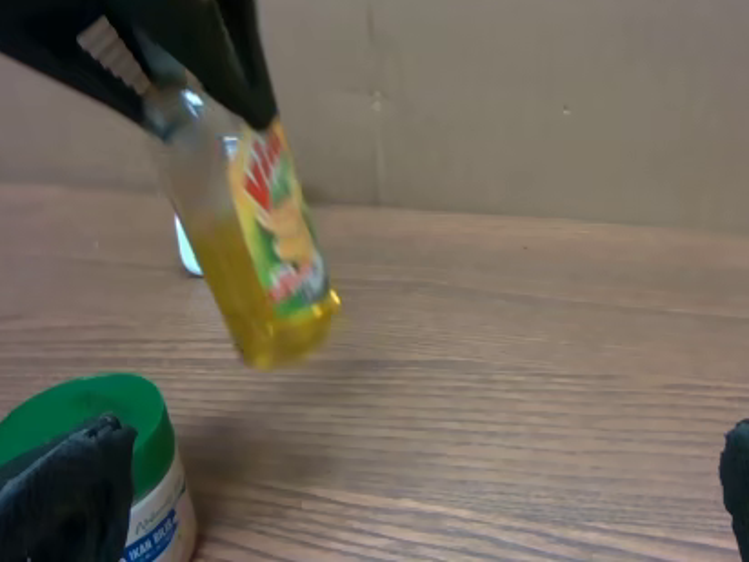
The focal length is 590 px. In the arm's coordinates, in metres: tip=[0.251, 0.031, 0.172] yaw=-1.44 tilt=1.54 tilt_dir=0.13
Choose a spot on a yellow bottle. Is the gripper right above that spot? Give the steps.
Yellow bottle: pixel (253, 279)
Going straight down, the gripper lands: below the image
Gap right in the image ≈ -0.081 m
Gap up in the image ≈ 0.146 m
Image right, in the arm's axes = (cos(yaw), sin(yaw)) = (cos(-1.44), sin(-1.44)) = (0.130, -0.991)
Image up, in the arm's axes = (-sin(yaw), cos(yaw)) = (0.991, 0.130)
Move = gap right × image right + gap up × image up = -0.081 × (0.130, -0.991) + 0.146 × (0.991, 0.130) = (0.134, 0.099) m
Goal = tip + move = (0.251, 0.031) + (0.134, 0.099) = (0.385, 0.130) m
Distance to move = √(0.134² + 0.099²) = 0.167 m
Lined up (within 0.02 m)? 0.167 ≥ 0.02, so no
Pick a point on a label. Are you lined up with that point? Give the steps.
Label: pixel (282, 220)
Going straight down, the gripper lands: below the image
Gap right in the image ≈ -0.069 m
Gap up in the image ≈ 0.157 m
Image right, in the arm's axes = (cos(yaw), sin(yaw)) = (cos(-1.44), sin(-1.44)) = (0.130, -0.991)
Image up, in the arm's axes = (-sin(yaw), cos(yaw)) = (0.991, 0.130)
Move = gap right × image right + gap up × image up = -0.069 × (0.130, -0.991) + 0.157 × (0.991, 0.130) = (0.147, 0.089) m
Goal = tip + move = (0.251, 0.031) + (0.147, 0.089) = (0.398, 0.120) m
Distance to move = √(0.147² + 0.089²) = 0.172 m
Lined up (within 0.02 m)? 0.172 ≥ 0.02, so no
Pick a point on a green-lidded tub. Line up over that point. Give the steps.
Green-lidded tub: pixel (113, 395)
Going straight down, the gripper lands: below the image
Gap right in the image ≈ -0.144 m
Gap up in the image ≈ 0.127 m
Image right, in the arm's axes = (cos(yaw), sin(yaw)) = (cos(-1.44), sin(-1.44)) = (0.130, -0.991)
Image up, in the arm's axes = (-sin(yaw), cos(yaw)) = (0.991, 0.130)
Move = gap right × image right + gap up × image up = -0.144 × (0.130, -0.991) + 0.127 × (0.991, 0.130) = (0.107, 0.159) m
Goal = tip + move = (0.251, 0.031) + (0.107, 0.159) = (0.358, 0.190) m
Distance to move = √(0.107² + 0.159²) = 0.192 m
Lined up already (within 0.02 m)? 0.192 ≥ 0.02, so no
